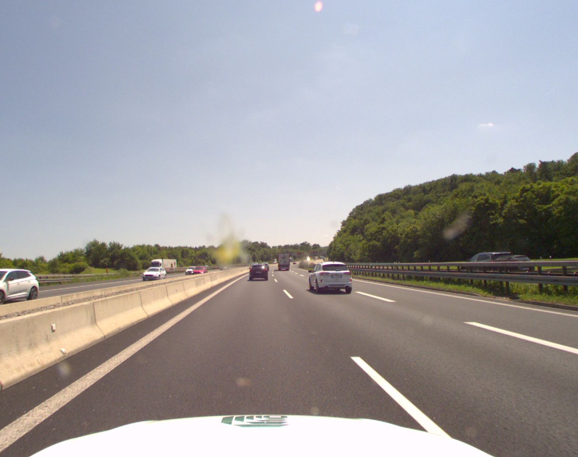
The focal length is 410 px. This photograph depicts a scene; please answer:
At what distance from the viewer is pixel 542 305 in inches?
615

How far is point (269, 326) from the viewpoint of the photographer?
987cm

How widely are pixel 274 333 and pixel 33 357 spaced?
4.87m

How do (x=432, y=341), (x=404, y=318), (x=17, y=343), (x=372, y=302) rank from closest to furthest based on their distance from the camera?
(x=17, y=343)
(x=432, y=341)
(x=404, y=318)
(x=372, y=302)

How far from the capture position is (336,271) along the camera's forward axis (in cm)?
1995

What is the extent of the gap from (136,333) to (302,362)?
171 inches

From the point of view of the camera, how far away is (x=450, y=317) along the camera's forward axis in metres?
11.7

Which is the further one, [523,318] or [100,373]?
[523,318]

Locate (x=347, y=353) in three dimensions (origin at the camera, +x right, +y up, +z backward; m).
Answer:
(0.94, -2.07, -6.82)

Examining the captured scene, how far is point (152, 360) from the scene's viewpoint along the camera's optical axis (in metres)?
6.05

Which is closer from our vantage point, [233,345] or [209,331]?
[233,345]

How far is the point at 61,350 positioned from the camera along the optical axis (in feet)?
20.7

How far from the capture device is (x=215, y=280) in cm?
3119

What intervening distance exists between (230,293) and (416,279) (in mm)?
14270

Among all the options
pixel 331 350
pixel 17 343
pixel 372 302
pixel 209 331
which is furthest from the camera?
pixel 372 302

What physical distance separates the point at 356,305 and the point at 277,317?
13.9 ft

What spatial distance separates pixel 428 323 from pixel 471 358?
3.86 metres

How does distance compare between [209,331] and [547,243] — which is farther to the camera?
[547,243]

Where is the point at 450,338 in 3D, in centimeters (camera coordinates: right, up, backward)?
(319, -220, -841)

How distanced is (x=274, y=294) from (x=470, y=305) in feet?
29.8

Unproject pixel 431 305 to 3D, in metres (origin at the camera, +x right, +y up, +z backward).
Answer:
(4.94, -2.74, -14.84)

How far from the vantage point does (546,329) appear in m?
9.81

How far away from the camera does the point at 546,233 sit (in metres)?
82.7
